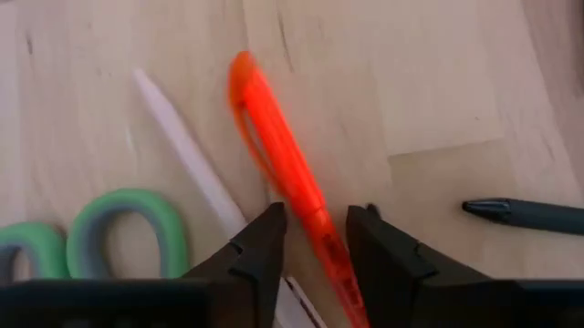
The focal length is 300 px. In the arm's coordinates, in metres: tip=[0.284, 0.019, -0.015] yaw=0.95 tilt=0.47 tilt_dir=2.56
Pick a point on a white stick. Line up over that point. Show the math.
White stick: at (183, 147)
Going straight down, the gripper lands at: (318, 216)
Offset right in the image ~ -0.049 m
Offset up in the image ~ 0.025 m
Image right, in the arm's axes = (cos(yaw), sin(yaw)) = (cos(0.95), sin(0.95)) = (0.582, 0.813)
Image up, in the arm's axes = (-sin(yaw), cos(yaw)) = (-0.813, 0.582)
Move = offset right * image right + offset up * image up = -0.049 * (0.582, 0.813) + 0.025 * (-0.813, 0.582) = (-0.049, -0.025) m
Target = tip + move = (0.284, 0.019) + (-0.049, -0.025) = (0.235, -0.006) m
Distance to move = sqrt((-0.049)**2 + (-0.025)**2) = 0.055 m
Lined up before moving (within 0.02 m)? 0.055 >= 0.02, so no
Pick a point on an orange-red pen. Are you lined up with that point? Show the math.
Orange-red pen: at (284, 155)
Going straight down, the gripper lands at: (318, 216)
Offset right in the image ~ -0.012 m
Offset up in the image ~ 0.021 m
Image right, in the arm's axes = (cos(yaw), sin(yaw)) = (cos(0.95), sin(0.95)) = (0.582, 0.813)
Image up, in the arm's axes = (-sin(yaw), cos(yaw)) = (-0.813, 0.582)
Move = offset right * image right + offset up * image up = -0.012 * (0.582, 0.813) + 0.021 * (-0.813, 0.582) = (-0.024, 0.002) m
Target = tip + move = (0.284, 0.019) + (-0.024, 0.002) = (0.260, 0.021) m
Distance to move = sqrt((-0.024)**2 + 0.002**2) = 0.024 m
Lined up (within 0.02 m)? 0.024 >= 0.02, so no
